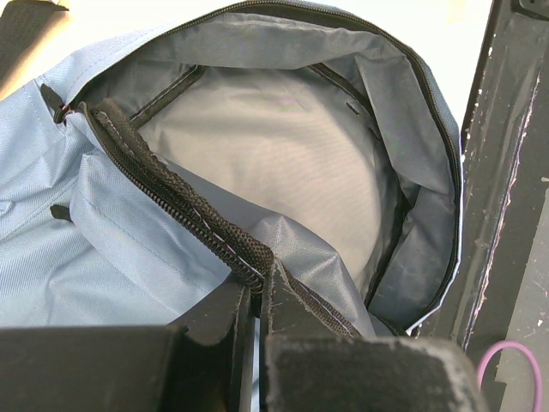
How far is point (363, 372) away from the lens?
3.2cm

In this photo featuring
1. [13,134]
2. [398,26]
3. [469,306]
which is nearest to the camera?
[13,134]

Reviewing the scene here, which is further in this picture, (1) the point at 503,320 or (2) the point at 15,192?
(1) the point at 503,320

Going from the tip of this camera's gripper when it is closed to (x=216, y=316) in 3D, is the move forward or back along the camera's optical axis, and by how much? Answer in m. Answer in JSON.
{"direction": "back", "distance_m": 0.066}

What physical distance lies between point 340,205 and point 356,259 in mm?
56

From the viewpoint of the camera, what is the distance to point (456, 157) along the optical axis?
247mm

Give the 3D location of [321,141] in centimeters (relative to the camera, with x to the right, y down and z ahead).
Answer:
(3.8, -6.3, 31.0)

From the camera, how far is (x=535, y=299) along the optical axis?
1.245 ft

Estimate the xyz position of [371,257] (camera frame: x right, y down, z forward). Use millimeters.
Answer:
(91, 48, 331)

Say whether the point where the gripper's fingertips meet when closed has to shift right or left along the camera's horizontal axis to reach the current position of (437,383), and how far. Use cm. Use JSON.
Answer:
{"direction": "right", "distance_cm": 2.3}

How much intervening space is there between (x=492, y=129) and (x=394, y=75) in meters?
0.171

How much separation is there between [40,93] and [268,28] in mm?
173

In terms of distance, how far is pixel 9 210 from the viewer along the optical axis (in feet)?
0.860

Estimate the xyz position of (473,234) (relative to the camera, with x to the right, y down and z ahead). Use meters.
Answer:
(0.209, 0.028, 0.360)

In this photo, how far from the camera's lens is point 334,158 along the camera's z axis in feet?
1.028

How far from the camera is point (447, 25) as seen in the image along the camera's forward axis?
33.8 centimetres

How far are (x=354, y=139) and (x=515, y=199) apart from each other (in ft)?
0.662

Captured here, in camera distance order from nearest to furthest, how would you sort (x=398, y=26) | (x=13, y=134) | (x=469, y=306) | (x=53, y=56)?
1. (x=13, y=134)
2. (x=53, y=56)
3. (x=398, y=26)
4. (x=469, y=306)

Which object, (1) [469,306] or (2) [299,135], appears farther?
(1) [469,306]

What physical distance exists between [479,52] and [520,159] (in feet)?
0.400

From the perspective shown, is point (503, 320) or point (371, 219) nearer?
point (371, 219)

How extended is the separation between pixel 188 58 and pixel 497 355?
1.457 feet

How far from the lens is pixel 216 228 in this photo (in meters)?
0.115

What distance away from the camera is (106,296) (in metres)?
0.275

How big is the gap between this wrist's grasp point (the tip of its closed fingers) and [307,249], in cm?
2.8

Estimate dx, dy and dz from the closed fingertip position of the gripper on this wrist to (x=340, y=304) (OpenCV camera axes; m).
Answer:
(0.037, 0.022, 0.014)

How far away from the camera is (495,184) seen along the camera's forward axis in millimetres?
358
